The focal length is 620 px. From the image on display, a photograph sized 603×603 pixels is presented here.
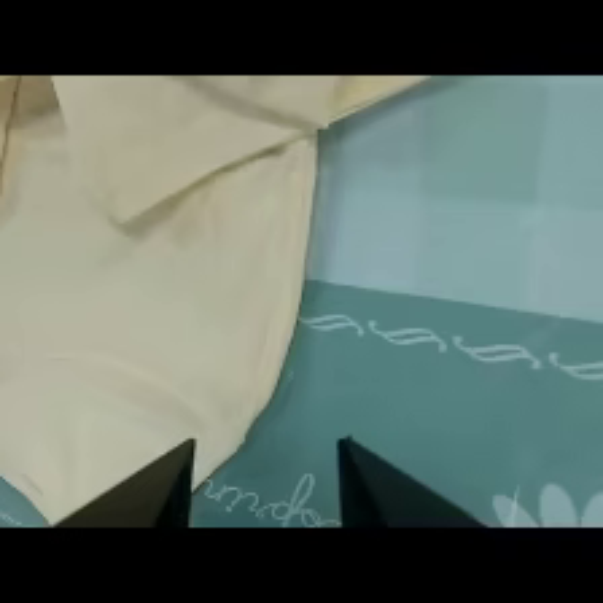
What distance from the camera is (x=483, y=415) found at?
0.26 meters

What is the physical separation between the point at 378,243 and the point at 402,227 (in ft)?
0.04

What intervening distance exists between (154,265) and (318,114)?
11.5 cm

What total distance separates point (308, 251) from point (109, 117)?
104mm

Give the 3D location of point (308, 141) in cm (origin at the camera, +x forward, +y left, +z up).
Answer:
(24.2, -1.8, 7.6)

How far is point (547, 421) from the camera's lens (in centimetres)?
25.0

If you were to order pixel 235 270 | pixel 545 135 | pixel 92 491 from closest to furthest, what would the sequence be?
pixel 545 135 < pixel 235 270 < pixel 92 491

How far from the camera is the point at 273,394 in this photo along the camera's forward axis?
31.5cm

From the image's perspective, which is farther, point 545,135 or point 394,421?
point 394,421

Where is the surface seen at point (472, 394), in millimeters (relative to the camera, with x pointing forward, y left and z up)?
(261, -89, -25)

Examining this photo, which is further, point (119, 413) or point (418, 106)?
point (119, 413)

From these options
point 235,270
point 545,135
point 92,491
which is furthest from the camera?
point 92,491

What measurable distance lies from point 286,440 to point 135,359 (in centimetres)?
9.4

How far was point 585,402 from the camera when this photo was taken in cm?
23.9

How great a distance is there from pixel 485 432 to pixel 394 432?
0.137 ft

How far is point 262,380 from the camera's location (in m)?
0.30

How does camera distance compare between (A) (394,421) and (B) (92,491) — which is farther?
(B) (92,491)

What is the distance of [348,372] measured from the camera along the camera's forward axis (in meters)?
0.29

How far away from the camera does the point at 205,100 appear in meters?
0.25

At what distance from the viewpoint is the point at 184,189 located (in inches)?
10.94

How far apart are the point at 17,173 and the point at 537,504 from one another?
0.30 m

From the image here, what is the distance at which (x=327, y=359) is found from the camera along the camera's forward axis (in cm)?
28.9

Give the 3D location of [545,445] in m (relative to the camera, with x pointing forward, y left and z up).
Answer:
(0.255, -0.117, -0.046)
